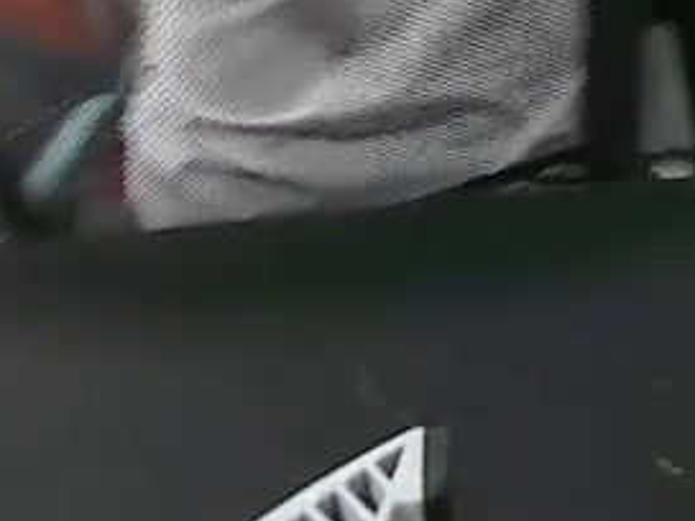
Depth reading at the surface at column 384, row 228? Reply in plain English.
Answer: The estimated depth of the surface at column 384, row 228 from the camera is 55.2cm.
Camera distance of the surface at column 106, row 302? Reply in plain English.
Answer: The camera is separated from the surface at column 106, row 302 by 55.6cm.
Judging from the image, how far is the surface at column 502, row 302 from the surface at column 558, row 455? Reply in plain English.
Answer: The distance from the surface at column 502, row 302 to the surface at column 558, row 455 is 9.2cm.
